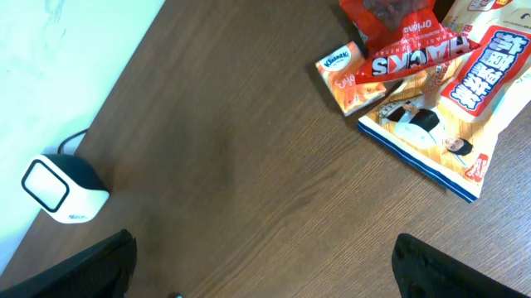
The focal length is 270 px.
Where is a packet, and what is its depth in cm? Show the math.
Pixel: (338, 66)
Edge pixels: (335, 51), (366, 104)
Span in pixels = √((366 − 335)² + (104 − 51)²) = 61 px
True span ≈ 7.4 cm
Depth = focal length × true span / span in pixels = 270 × 7.4 / 61 = 32.8 cm
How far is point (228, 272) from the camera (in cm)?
40.1
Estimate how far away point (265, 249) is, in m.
0.379
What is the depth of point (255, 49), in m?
0.402
